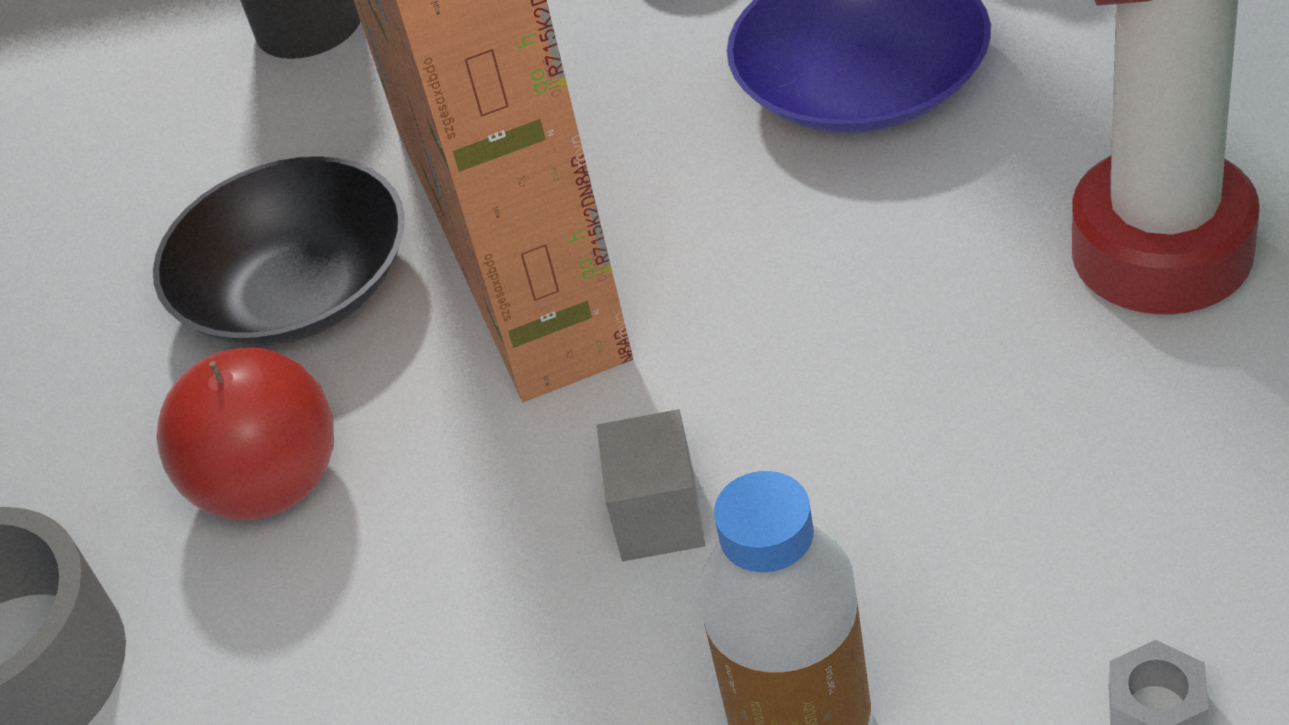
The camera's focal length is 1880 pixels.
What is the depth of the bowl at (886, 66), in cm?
88.3
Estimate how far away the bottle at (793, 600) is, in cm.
60.3
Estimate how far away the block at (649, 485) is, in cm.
73.9
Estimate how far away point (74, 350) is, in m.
0.878
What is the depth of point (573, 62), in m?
0.965
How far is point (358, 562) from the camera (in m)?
0.765
